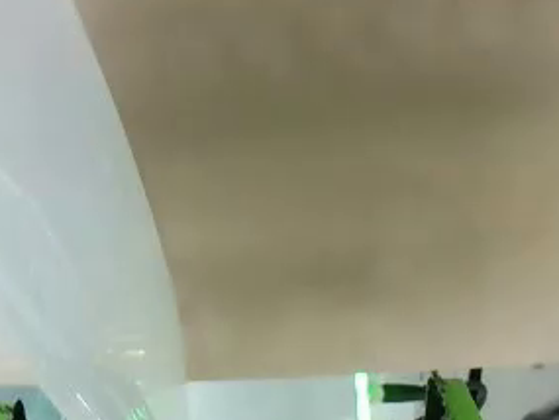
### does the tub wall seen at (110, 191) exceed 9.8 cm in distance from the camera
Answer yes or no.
yes

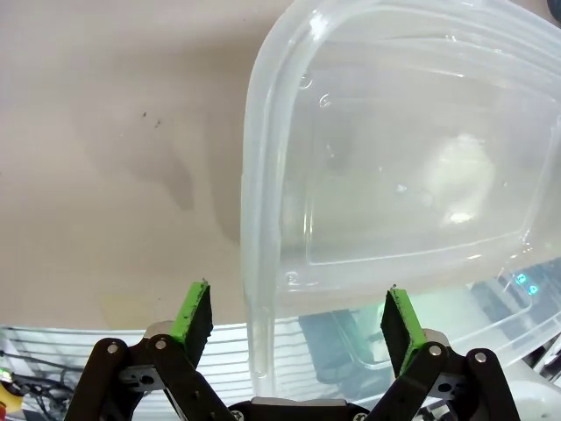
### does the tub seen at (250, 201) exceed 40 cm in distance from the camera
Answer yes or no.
no

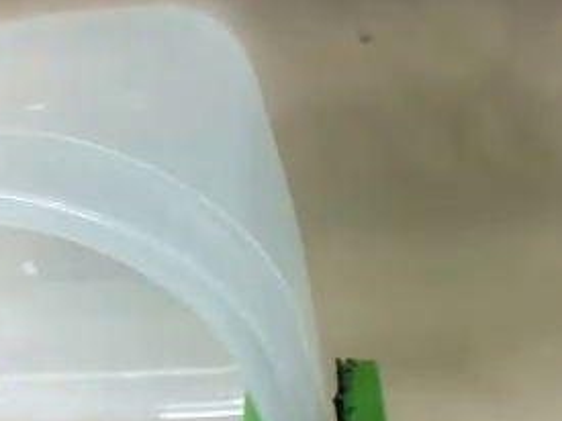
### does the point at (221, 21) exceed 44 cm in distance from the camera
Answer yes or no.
no

